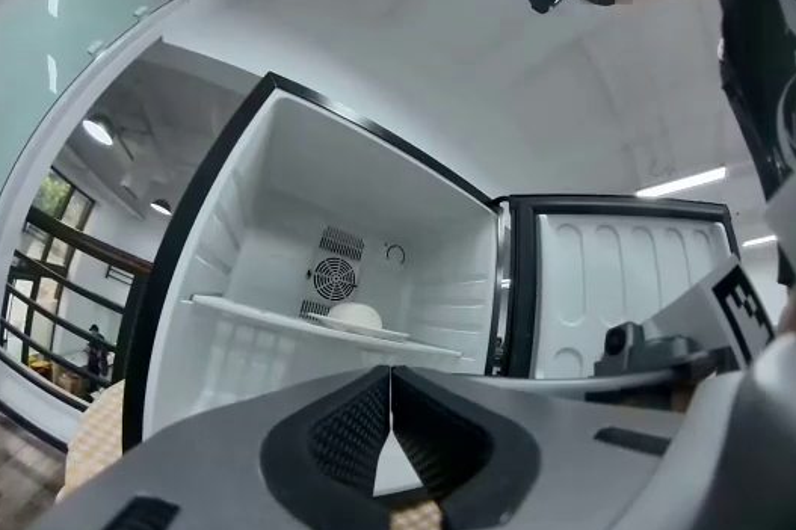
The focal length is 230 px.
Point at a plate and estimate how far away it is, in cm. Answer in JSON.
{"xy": [337, 323], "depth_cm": 28.1}
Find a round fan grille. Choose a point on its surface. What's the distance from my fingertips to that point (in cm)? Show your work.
Where the fingertips would meet: pixel (398, 362), depth ≈ 11.0 cm
Round fan grille: pixel (334, 278), depth ≈ 42.2 cm
Forward = object depth - fingertip depth = 42.2 - 11.0 = 31.2 cm
Right of the fingertips ≈ -9.8 cm
Down from the fingertips ≈ -1.4 cm
Straight-line distance = √(forward² + right² + down²) = √(31.2² + (-9.8)² + (-1.4)²) = 32.7 cm
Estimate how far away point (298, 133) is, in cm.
26.5
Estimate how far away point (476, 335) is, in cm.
31.6
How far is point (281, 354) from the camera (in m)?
0.356
